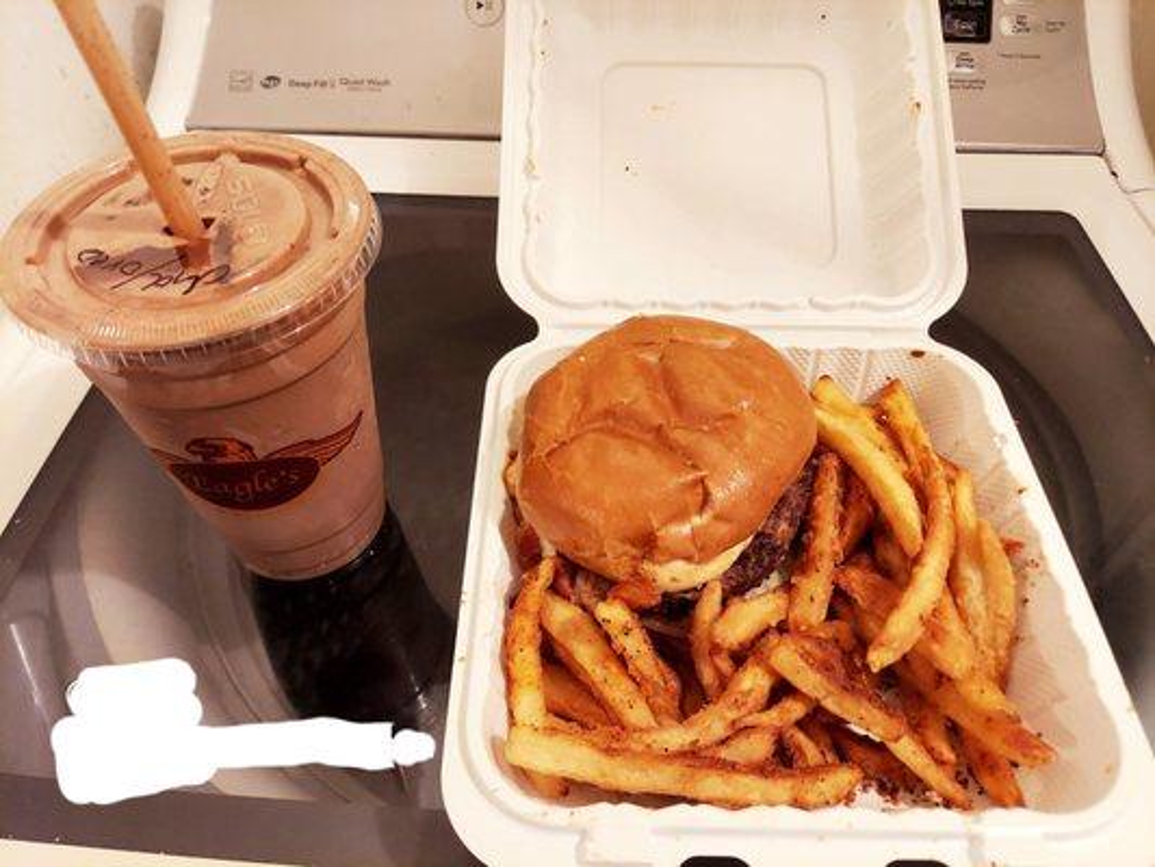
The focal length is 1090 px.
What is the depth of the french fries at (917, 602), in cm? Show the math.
Opposite edges: (951, 513), (878, 671)
True span ≈ 5.3 cm
Span in pixels = sqrt((951 - 878)^2 + (671 - 513)^2) = 174 px
Distance from the camera = focal length * true span / span in pixels = 1090 * 5.3 / 174 = 33.2 cm
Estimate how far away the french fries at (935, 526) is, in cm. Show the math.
Opposite edges: (896, 380), (883, 669)
True span ≈ 9.0 cm
Span in pixels = sqrt((896 - 883)^2 + (669 - 380)^2) = 289 px
Distance from the camera = focal length * true span / span in pixels = 1090 * 9.0 / 289 = 33.9 cm
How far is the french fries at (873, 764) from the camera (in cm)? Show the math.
Opposite edges: (835, 725), (910, 795)
True span ≈ 3.2 cm
Span in pixels = sqrt((910 - 835)^2 + (795 - 725)^2) = 103 px
Distance from the camera = focal length * true span / span in pixels = 1090 * 3.2 / 103 = 33.9 cm
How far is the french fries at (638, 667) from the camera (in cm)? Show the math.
Opposite edges: (605, 598), (679, 719)
True span ≈ 4.5 cm
Span in pixels = sqrt((679 - 605)^2 + (719 - 598)^2) = 142 px
Distance from the camera = focal length * true span / span in pixels = 1090 * 4.5 / 142 = 34.5 cm
